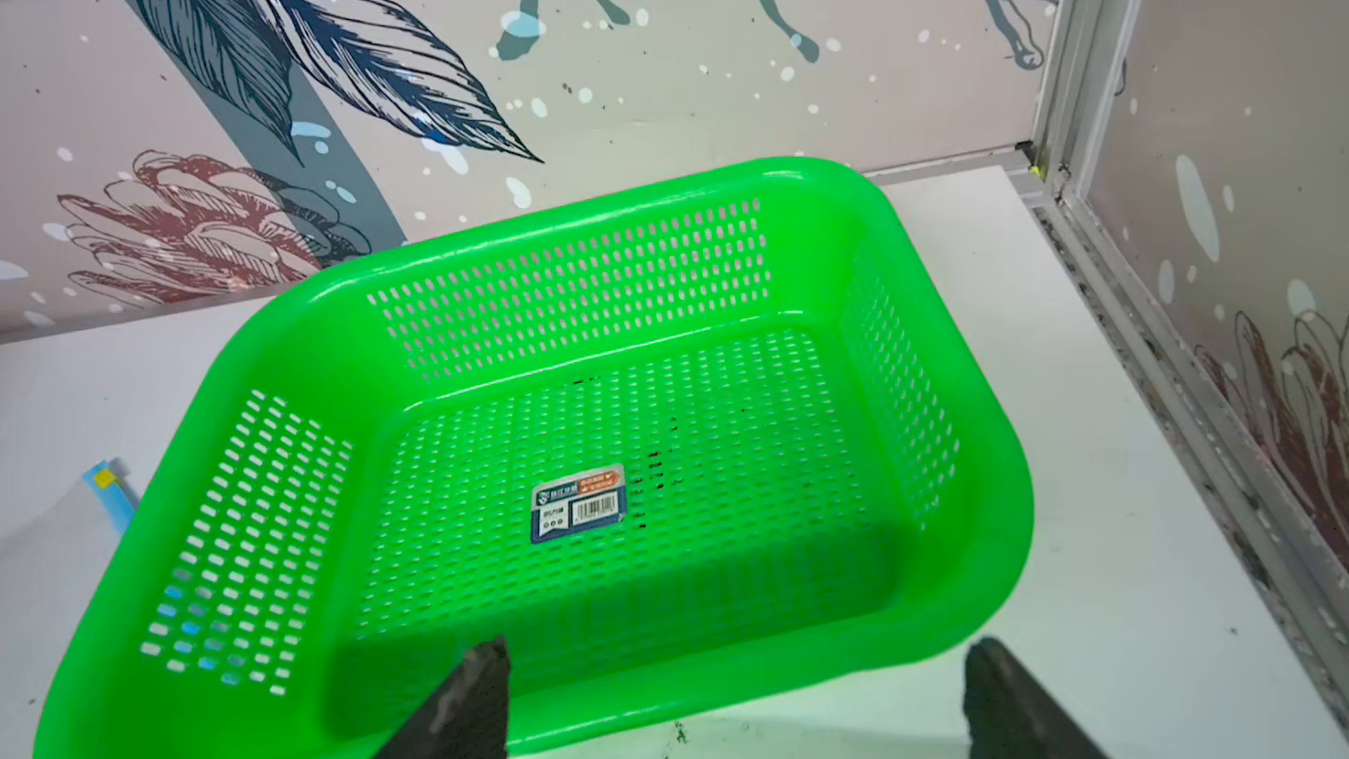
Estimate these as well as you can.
How wide is the green plastic basket from the gripper's point of view? No need to be exact. -> 37 centimetres
